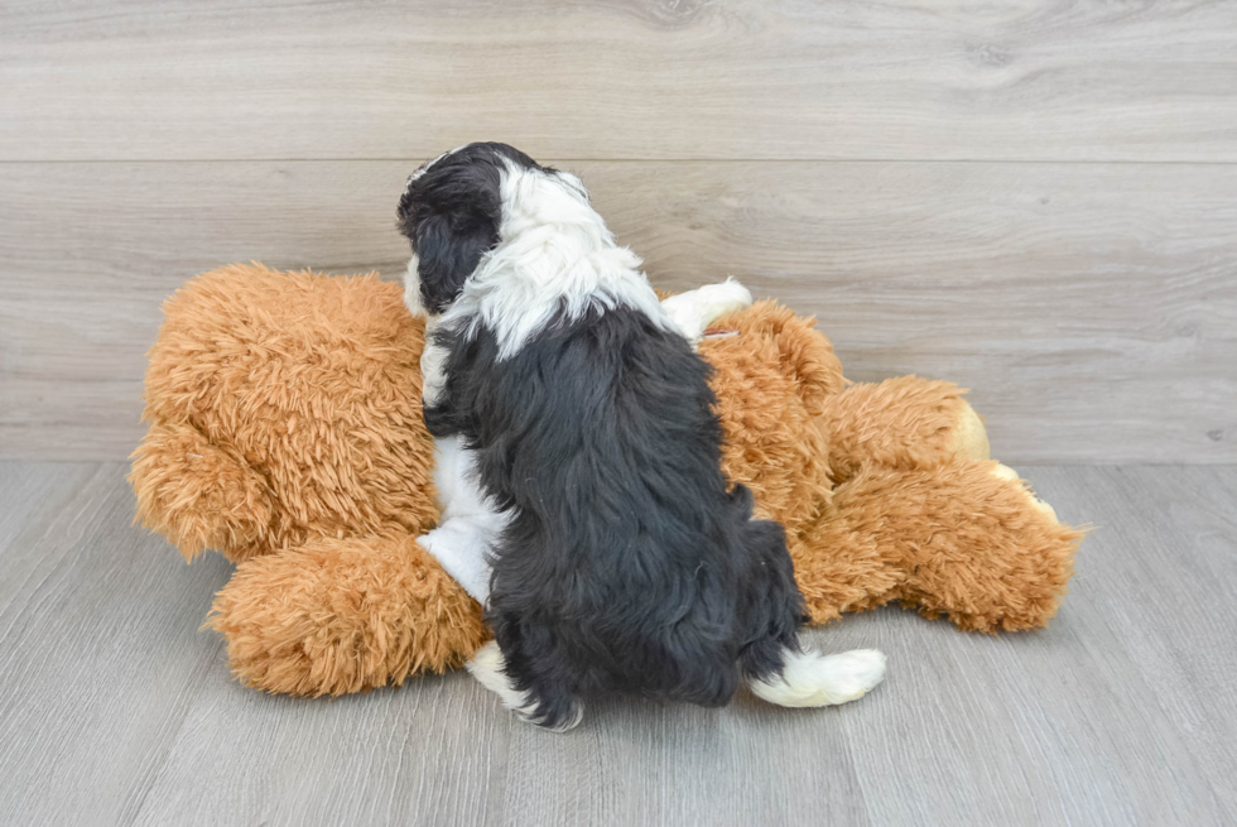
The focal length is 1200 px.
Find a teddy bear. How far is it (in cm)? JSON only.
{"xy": [364, 476], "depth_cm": 65.6}
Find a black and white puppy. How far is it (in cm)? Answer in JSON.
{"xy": [591, 461], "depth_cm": 56.9}
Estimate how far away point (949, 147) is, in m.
0.76
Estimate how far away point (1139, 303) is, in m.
0.81
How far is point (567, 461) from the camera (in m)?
0.57
